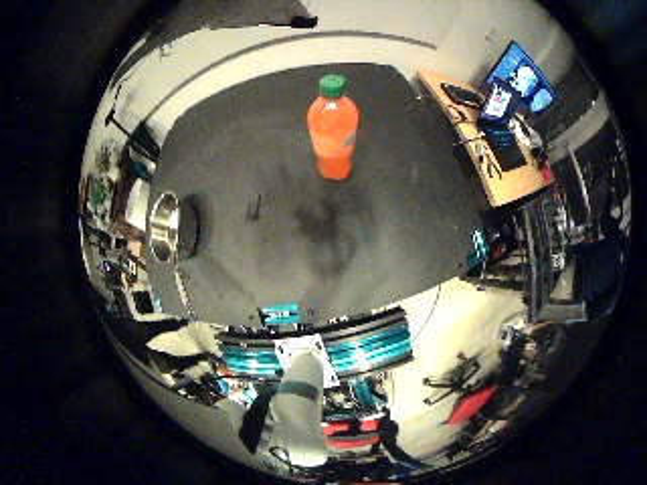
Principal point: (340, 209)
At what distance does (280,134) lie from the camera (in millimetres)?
397

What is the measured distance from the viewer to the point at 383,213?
0.342 metres

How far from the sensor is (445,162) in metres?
0.401

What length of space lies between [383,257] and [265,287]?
0.263 metres

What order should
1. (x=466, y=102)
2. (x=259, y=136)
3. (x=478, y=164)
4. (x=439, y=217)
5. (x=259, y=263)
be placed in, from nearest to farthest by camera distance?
(x=259, y=263) → (x=439, y=217) → (x=259, y=136) → (x=478, y=164) → (x=466, y=102)

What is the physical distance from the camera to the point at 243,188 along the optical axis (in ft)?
1.121

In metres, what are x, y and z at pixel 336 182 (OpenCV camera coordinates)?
(-0.029, -0.047, 0.359)

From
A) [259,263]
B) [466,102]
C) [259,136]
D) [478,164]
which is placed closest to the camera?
[259,263]

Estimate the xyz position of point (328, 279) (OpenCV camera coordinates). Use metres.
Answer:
(-0.042, 0.159, 0.292)

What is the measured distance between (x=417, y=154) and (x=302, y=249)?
1.271ft

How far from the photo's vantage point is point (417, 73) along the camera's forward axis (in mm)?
613

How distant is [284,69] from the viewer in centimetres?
52.4

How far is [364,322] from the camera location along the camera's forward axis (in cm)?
34.4

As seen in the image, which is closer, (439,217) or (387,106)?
(439,217)

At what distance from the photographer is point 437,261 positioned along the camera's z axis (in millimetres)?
313

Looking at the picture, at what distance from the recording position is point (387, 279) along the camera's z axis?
29.7 cm

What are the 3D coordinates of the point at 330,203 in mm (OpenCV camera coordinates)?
(-42, 0, 343)

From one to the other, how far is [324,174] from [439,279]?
36.3 cm

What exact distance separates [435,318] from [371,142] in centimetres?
129.9

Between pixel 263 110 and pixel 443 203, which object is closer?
pixel 443 203

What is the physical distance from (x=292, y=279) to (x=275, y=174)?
251 mm

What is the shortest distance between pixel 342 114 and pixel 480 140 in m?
0.628
